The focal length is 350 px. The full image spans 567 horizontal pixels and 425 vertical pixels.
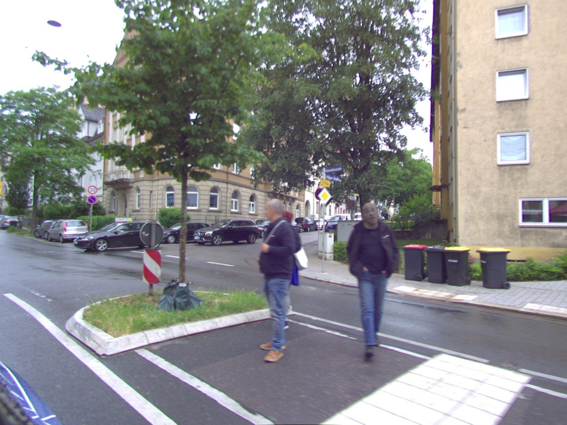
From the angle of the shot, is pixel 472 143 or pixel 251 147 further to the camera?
pixel 472 143

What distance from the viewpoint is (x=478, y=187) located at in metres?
15.1

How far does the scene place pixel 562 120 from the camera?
14033mm

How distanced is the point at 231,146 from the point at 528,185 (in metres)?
14.3

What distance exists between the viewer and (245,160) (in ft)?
18.4

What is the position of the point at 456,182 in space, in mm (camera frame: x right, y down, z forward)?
(8330, -1393, 16573)

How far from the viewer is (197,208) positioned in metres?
36.4

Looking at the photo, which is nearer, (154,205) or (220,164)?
(220,164)

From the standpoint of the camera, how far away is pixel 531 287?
9475 millimetres

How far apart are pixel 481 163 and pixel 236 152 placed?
44.2 ft

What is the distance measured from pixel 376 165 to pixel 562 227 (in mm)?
7843

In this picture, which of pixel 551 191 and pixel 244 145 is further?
pixel 551 191

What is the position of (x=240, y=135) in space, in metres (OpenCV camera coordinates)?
(-0.67, -1.16, 5.53)

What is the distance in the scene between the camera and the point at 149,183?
32.6m

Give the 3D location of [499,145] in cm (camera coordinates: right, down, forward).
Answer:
(933, -284, 1487)

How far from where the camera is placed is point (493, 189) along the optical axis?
586 inches

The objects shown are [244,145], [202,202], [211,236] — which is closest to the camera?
[244,145]

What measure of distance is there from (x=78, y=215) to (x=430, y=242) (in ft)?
108

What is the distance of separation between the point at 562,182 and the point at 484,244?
3.82m

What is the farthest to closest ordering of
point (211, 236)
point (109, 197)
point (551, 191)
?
point (109, 197)
point (211, 236)
point (551, 191)

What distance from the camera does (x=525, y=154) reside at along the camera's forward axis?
14.6m

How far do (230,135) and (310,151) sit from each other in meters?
12.1

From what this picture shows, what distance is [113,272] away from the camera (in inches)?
443
